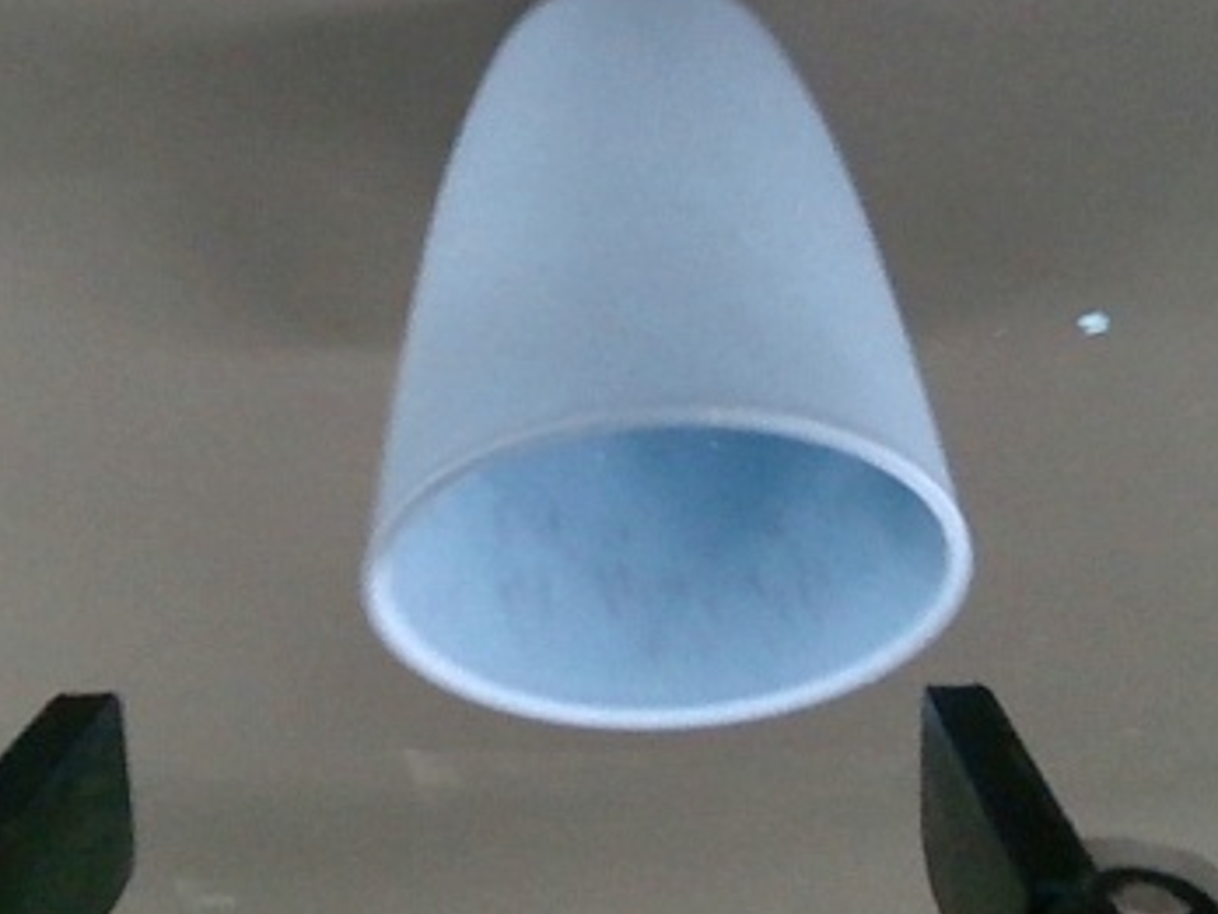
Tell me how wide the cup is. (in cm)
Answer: 7.3 centimetres
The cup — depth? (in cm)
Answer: 15.8 centimetres
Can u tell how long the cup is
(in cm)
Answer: 11.5 centimetres
